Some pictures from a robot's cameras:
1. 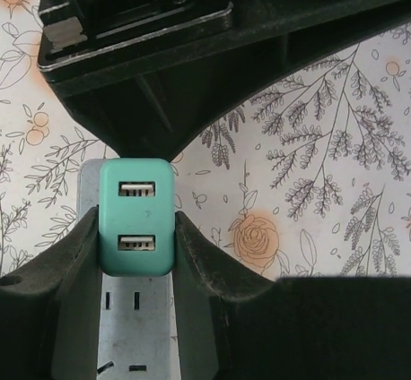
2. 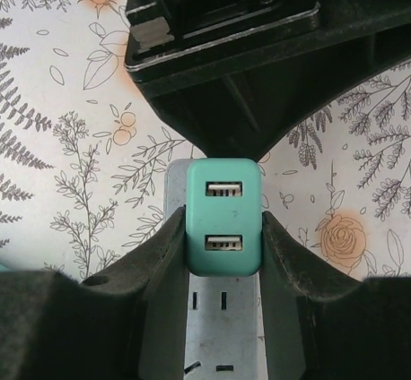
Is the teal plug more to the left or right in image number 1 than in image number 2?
Left.
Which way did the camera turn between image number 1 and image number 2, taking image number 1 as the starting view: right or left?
Left.
